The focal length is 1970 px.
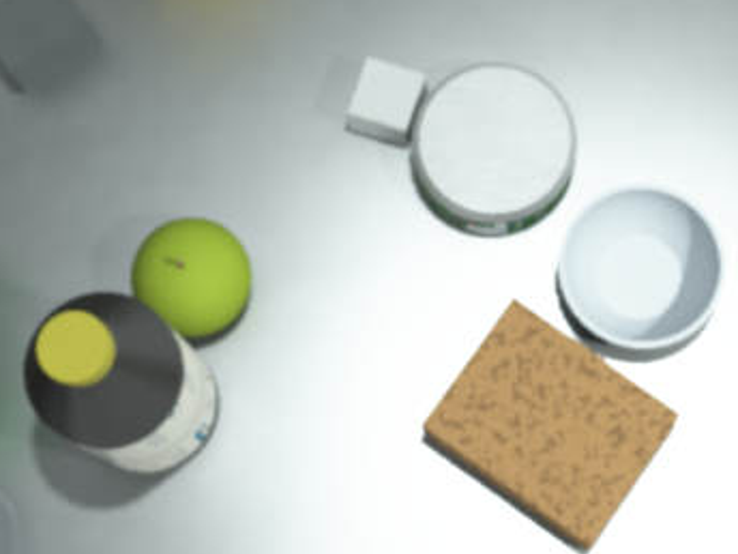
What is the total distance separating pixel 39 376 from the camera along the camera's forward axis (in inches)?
34.31

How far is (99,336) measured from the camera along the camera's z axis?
0.835m

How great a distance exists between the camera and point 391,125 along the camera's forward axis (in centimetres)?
100.5

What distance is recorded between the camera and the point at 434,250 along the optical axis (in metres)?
1.023

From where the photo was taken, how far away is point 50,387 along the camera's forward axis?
2.838ft

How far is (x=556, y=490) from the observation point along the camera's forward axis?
95.9 cm

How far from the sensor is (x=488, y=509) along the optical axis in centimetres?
99.5
